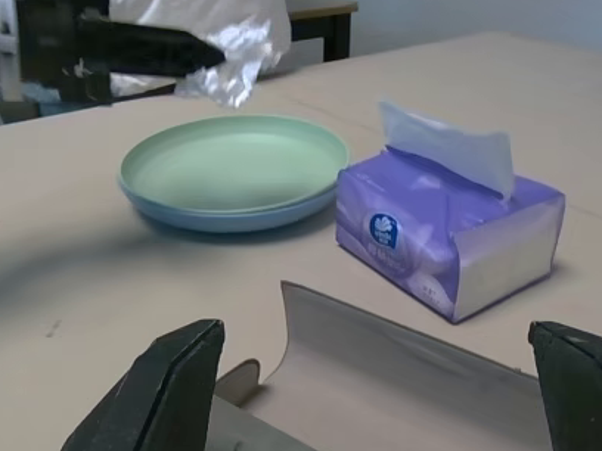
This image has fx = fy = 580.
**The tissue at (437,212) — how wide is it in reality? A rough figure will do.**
14 cm

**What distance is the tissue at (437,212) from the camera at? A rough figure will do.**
34 cm

